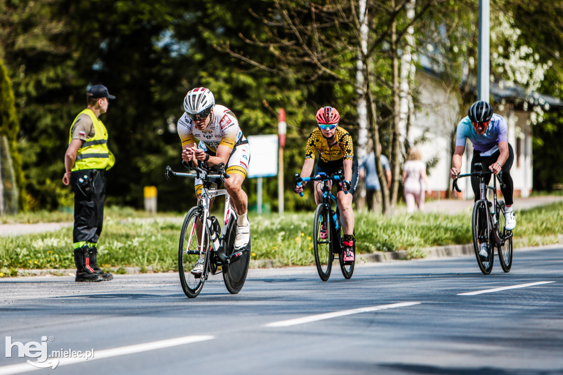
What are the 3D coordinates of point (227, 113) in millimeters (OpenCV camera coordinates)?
(-493, -681, 14203)

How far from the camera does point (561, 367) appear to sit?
8.51 meters

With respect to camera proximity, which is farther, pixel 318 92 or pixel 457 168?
pixel 318 92

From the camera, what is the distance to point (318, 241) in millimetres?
17141

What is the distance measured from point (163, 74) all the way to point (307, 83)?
541 cm

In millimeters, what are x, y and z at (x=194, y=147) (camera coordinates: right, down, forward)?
(-773, -361, 13781)

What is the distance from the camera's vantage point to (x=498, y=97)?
66812 millimetres

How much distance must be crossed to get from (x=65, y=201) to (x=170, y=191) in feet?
17.8

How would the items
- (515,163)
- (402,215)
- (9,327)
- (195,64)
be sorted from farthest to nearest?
(515,163) > (195,64) > (402,215) > (9,327)

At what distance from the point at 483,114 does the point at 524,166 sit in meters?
62.1

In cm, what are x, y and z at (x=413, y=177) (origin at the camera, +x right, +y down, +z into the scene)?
(302, -23, 3522)

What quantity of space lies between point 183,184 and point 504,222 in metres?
37.1

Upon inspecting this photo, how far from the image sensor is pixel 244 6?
172 ft

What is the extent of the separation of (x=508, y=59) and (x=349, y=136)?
48695mm

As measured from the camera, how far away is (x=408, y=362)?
8.63m

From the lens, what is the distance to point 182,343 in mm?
9594

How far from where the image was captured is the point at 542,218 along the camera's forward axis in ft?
110

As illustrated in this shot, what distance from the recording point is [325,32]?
43.3 metres

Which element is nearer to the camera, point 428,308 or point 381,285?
point 428,308

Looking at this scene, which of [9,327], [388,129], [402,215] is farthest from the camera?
[388,129]

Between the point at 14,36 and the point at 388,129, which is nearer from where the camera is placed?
the point at 388,129

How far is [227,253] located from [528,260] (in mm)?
9595

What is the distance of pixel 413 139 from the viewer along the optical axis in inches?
1795
